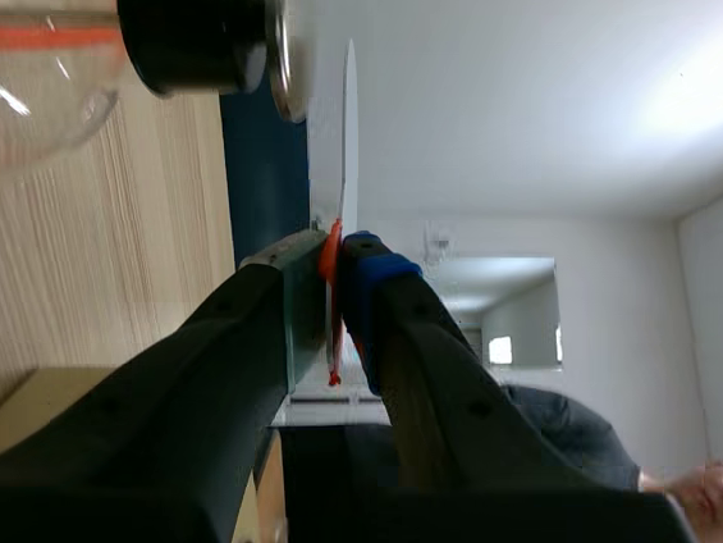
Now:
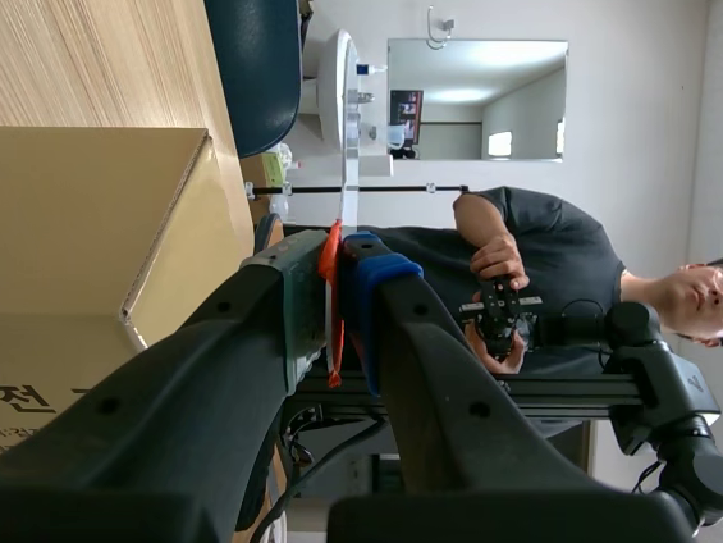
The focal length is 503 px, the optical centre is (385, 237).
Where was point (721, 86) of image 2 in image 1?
[705, 295]
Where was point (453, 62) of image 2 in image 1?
[452, 272]
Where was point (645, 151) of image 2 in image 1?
[645, 358]
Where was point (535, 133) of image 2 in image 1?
[533, 340]
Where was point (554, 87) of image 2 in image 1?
[546, 297]
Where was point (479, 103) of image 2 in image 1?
[477, 310]
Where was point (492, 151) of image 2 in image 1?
[493, 358]
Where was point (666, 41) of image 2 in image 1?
[645, 255]
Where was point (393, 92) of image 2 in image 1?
hidden
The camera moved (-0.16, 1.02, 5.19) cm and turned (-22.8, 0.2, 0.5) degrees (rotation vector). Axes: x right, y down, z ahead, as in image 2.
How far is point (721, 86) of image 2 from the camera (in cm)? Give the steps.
Match in image 1: (705, 295)
Lens distortion: small
Without the rotation = (705, 295) rotated by (22.8, -0.2, -0.5) degrees = (714, 88)
Parallax in x = 714 - 721 = -7 px, too small to triangulate
Depth ≈ 234.9 cm
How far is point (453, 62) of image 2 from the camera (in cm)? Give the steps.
Match in image 1: (452, 272)
Lens distortion: small
Without the rotation = (452, 272) rotated by (22.8, -0.2, -0.5) degrees = (453, 65)
Parallax in y = 65 - 62 = 3 px, too small to triangulate
Depth ≈ 264.1 cm
